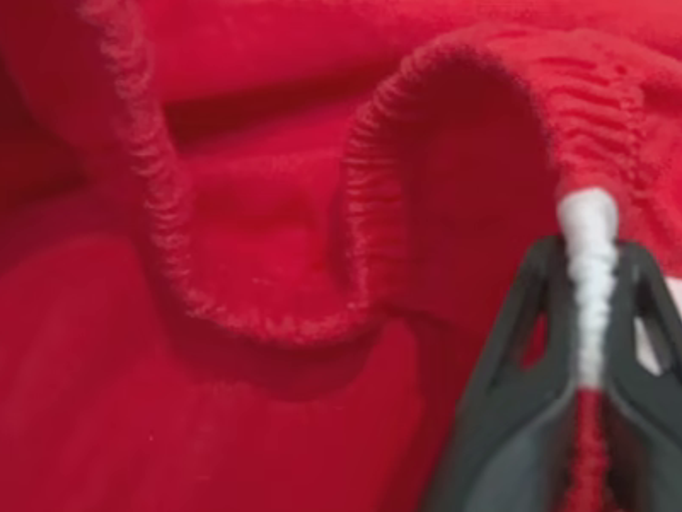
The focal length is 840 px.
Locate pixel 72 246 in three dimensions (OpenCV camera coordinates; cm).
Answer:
(-4.5, -0.2, 16.1)

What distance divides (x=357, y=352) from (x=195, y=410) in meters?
0.03

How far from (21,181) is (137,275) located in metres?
0.03

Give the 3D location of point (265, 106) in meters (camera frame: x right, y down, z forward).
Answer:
(-0.014, -0.029, 0.170)

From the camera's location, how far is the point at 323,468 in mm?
151

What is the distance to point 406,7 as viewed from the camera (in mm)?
163

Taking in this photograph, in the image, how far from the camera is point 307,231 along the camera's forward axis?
0.540ft

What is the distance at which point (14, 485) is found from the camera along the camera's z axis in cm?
14.9

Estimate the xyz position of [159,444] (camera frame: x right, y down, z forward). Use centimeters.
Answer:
(-2.9, 3.1, 15.2)

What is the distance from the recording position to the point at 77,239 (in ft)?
0.53

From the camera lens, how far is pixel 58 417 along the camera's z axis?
6.01 inches

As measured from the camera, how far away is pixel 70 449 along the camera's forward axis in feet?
0.49

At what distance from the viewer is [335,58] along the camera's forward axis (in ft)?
0.54

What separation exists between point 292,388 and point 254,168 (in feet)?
0.14

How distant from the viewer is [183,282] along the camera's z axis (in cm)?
15.7
